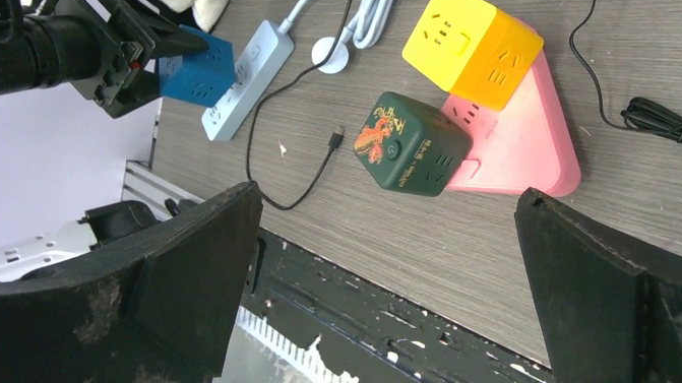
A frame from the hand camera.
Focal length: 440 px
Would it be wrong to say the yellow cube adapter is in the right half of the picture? No.
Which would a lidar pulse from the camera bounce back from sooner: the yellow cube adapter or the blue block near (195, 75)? The yellow cube adapter.
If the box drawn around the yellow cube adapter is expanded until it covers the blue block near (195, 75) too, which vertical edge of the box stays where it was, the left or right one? Right.
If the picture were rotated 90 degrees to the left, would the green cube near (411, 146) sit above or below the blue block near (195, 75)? Above.
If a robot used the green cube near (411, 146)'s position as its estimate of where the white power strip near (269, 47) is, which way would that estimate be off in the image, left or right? Right.
